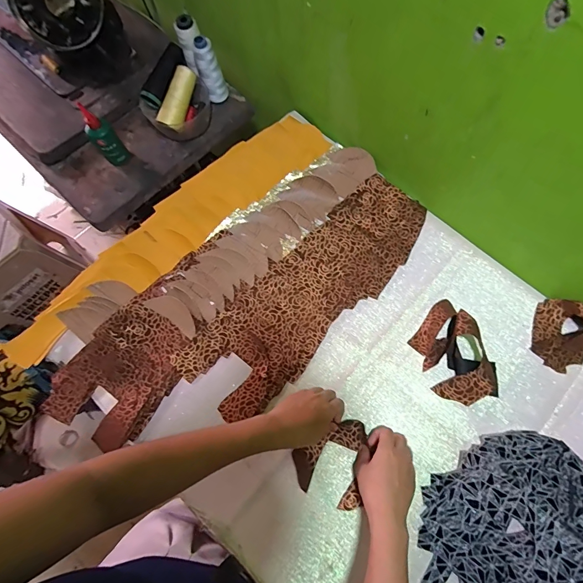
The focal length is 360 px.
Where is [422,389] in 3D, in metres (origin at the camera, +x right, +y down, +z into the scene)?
(0.202, 0.150, 0.525)

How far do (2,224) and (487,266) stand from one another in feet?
4.324

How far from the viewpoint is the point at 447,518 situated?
0.457 meters

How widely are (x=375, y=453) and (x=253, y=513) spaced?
19.5cm

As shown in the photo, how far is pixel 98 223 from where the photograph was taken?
70.4cm

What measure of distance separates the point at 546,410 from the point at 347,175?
0.511 meters

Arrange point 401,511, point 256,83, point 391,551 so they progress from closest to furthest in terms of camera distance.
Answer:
point 391,551, point 401,511, point 256,83

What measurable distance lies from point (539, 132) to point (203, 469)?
530 mm

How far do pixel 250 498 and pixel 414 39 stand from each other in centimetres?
63.8

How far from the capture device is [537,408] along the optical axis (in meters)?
0.505

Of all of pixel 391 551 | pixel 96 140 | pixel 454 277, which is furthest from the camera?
pixel 96 140

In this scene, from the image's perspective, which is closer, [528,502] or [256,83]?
[528,502]

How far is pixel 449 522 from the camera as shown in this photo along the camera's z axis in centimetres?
45.4

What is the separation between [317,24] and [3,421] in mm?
1172

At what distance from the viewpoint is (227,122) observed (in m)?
0.770

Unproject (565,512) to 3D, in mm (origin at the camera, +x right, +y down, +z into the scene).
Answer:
(362, 293, 431)

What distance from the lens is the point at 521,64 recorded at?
0.358 metres

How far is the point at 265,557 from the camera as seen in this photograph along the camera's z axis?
0.473m

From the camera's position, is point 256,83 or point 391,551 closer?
point 391,551

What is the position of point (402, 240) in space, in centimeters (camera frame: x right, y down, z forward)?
(19.7, -8.8, 61.4)

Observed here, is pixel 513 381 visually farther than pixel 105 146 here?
No

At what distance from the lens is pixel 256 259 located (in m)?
0.625

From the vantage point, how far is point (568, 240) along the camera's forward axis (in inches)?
17.58
